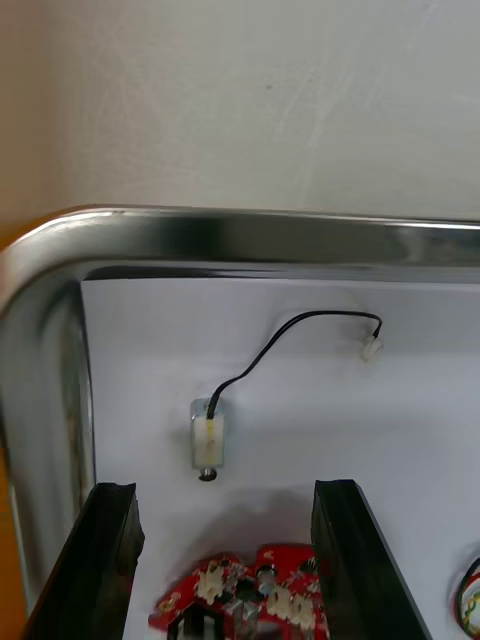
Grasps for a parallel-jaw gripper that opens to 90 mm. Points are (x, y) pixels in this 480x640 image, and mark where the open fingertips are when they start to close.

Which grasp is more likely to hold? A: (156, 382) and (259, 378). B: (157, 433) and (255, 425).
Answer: B

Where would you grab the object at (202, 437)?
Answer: [[156, 434], [255, 431]]

